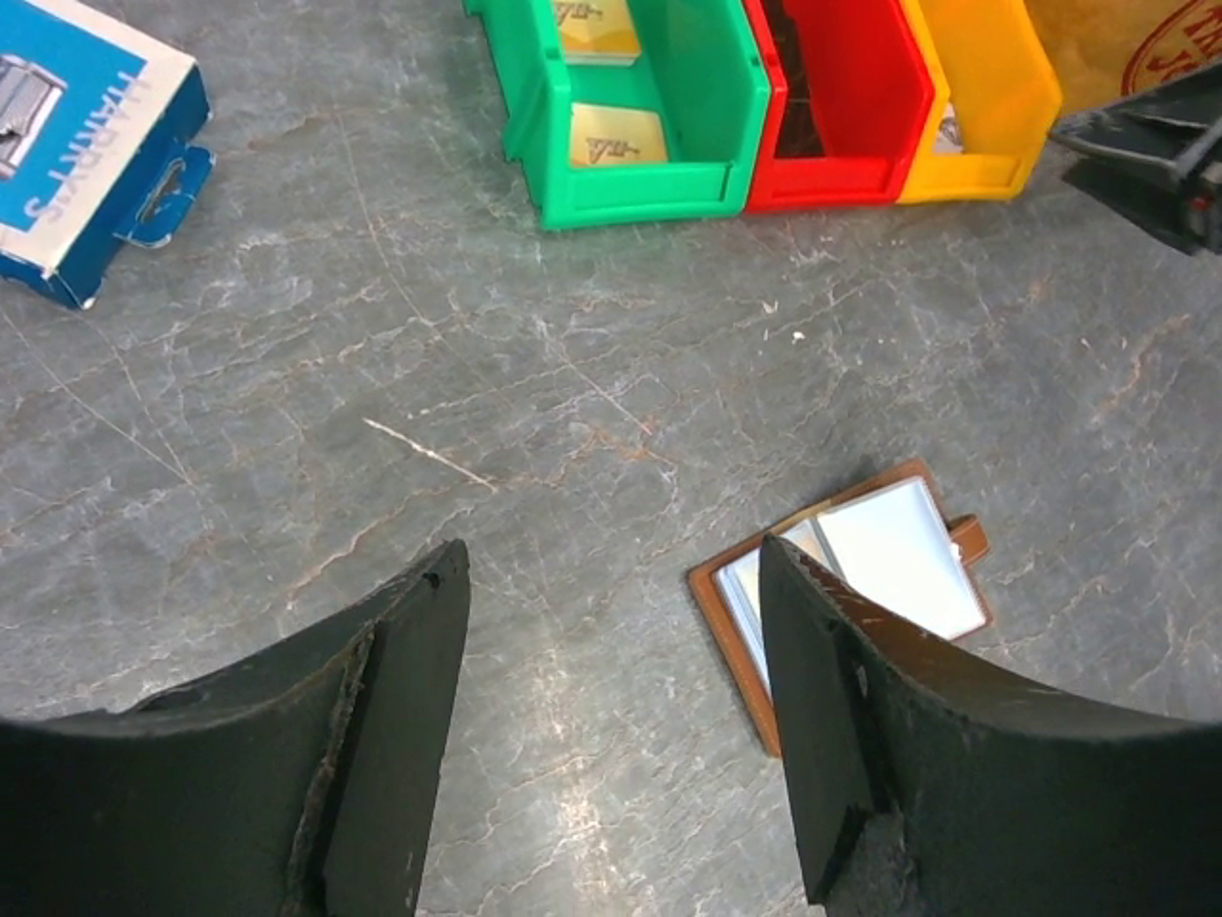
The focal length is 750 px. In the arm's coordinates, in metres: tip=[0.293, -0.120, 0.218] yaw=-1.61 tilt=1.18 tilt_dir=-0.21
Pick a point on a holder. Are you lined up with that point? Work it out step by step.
Holder: at (718, 608)
Spot straight below the gripper: (444, 626)
Gap right in the image ≈ 0.137 m
Gap up in the image ≈ 0.011 m
Image right, in the arm's axes = (cos(yaw), sin(yaw)) = (cos(-1.61), sin(-1.61)) = (-0.039, -0.999)
Image up, in the arm's axes = (-sin(yaw), cos(yaw)) = (0.999, -0.039)
Move = gap right × image right + gap up × image up = 0.137 × (-0.039, -0.999) + 0.011 × (0.999, -0.039) = (0.006, -0.137) m
New position = tip + move = (0.293, -0.120) + (0.006, -0.137) = (0.299, -0.257) m
Length of the move = √(0.006² + (-0.137)²) = 0.137 m
Lined up (within 0.02 m)? 0.137 ≥ 0.02, so no
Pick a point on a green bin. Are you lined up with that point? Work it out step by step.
Green bin: at (615, 134)
Spot straight below the gripper: (444, 626)
Gap right in the image ≈ 0.077 m
Gap up in the image ≈ 0.274 m
Image right, in the arm's axes = (cos(yaw), sin(yaw)) = (cos(-1.61), sin(-1.61)) = (-0.039, -0.999)
Image up, in the arm's axes = (-sin(yaw), cos(yaw)) = (0.999, -0.039)
Move = gap right × image right + gap up × image up = 0.077 × (-0.039, -0.999) + 0.274 × (0.999, -0.039) = (0.271, -0.088) m
New position = tip + move = (0.293, -0.120) + (0.271, -0.088) = (0.564, -0.208) m
Length of the move = √(0.271² + (-0.088)²) = 0.285 m
Lined up (within 0.02 m)? 0.285 ≥ 0.02, so no
